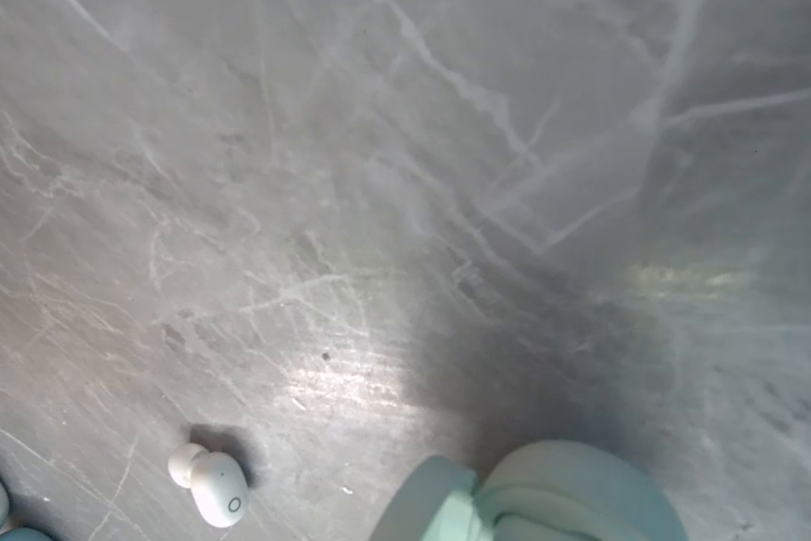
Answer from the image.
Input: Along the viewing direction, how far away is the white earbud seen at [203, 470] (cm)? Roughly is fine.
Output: I'd estimate 14 cm.
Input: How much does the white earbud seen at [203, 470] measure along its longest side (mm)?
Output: Around 27 mm, longest side.
